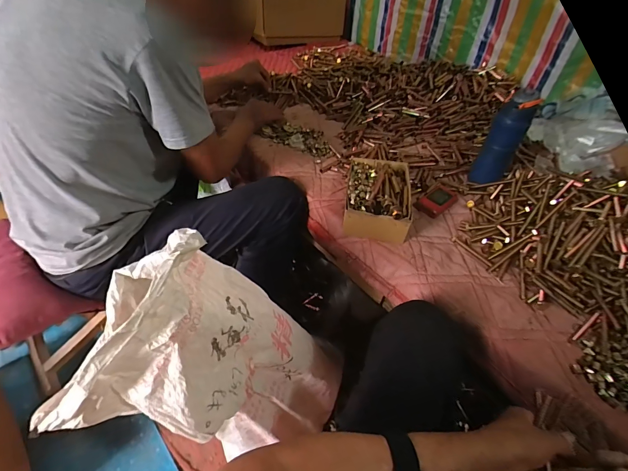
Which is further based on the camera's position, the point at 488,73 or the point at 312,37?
the point at 312,37

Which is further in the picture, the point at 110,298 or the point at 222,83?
the point at 222,83

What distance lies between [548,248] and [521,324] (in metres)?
0.153

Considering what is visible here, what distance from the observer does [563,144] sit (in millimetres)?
908

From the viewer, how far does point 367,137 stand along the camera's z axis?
3.117ft

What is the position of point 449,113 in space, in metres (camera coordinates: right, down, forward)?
(0.414, -0.374, 1.019)

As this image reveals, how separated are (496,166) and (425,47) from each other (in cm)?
76.5

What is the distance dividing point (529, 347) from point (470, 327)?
9.4 cm

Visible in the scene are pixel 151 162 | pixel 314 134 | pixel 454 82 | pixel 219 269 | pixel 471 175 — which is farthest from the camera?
pixel 454 82

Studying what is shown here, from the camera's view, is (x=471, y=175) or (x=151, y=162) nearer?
(x=151, y=162)

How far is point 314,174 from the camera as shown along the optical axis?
0.825 metres

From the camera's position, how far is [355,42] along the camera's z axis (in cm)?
151.7

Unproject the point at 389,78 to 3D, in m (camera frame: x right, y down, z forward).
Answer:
(0.246, -0.514, 1.093)

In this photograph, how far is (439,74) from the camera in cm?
111.2

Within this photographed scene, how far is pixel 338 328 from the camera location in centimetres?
110.0

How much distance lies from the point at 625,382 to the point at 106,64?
3.054 ft

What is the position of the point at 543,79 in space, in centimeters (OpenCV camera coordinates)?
(69.3, -47.2, 100.8)

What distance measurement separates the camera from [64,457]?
30.10 inches

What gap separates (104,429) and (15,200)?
1.919ft

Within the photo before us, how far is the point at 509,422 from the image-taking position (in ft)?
1.200

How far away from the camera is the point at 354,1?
1439 mm

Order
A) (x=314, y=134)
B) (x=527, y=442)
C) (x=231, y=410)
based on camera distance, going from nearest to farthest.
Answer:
1. (x=527, y=442)
2. (x=231, y=410)
3. (x=314, y=134)

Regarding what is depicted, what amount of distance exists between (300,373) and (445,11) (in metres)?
1.299
